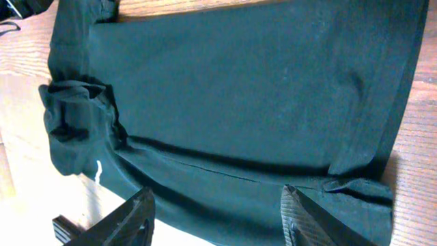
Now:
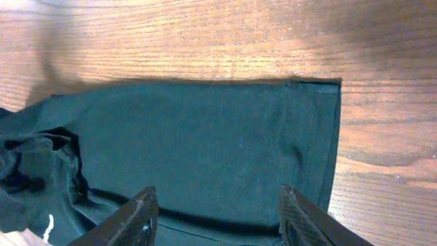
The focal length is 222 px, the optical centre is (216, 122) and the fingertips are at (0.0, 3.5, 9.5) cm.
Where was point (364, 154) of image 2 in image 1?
out of view
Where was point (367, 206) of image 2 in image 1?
out of view
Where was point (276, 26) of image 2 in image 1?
out of view
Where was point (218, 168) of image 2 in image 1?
[258, 106]
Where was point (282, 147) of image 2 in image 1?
[337, 76]
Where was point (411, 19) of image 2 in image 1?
out of view
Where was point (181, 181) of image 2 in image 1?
[218, 122]
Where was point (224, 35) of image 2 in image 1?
out of view
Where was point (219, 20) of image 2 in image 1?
out of view
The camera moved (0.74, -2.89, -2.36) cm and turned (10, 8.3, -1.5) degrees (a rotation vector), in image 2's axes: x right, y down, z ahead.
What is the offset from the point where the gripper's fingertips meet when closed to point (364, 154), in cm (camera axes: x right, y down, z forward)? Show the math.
Match in image 1: out of view, so can't triangulate
Depth ≈ 20.1 cm
Right of the camera = (x - centre x) · depth / focal length = (364 - 216) · 20.1 / 222 = 13.4 cm
Down from the camera = (y - centre y) · depth / focal length = (154 - 122) · 20.1 / 222 = 2.9 cm
From the fingertips = (right, down, depth) - fingertips = (13.4, 2.9, 20.1) - (0.0, 3.5, 9.5) = (13.4, -0.6, 10.6) cm
Is that point where the fingertips would close? no
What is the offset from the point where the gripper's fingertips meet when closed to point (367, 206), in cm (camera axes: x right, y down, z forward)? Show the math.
Match in image 1: out of view, so can't triangulate
Depth ≈ 20.2 cm
Right of the camera ≈ 13.9 cm
Down from the camera ≈ 7.7 cm
From the fingertips = (right, down, depth) - fingertips = (13.9, 7.7, 20.2) - (0.0, 3.5, 9.5) = (13.9, 4.2, 10.7) cm
Is that point where the fingertips would close? no
